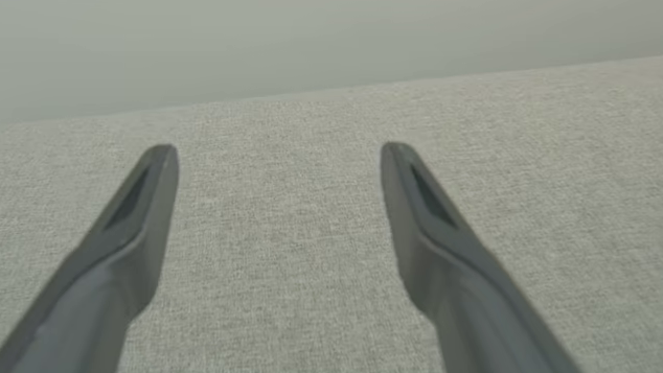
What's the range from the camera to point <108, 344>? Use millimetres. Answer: 69 mm
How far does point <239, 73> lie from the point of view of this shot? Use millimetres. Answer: 597 mm
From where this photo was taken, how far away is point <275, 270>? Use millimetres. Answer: 225 mm
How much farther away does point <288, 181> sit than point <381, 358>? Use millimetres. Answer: 79 mm
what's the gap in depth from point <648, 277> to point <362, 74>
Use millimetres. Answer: 401 mm
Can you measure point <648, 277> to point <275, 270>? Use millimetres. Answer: 150 mm
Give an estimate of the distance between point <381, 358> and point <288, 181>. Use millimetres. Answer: 110 mm
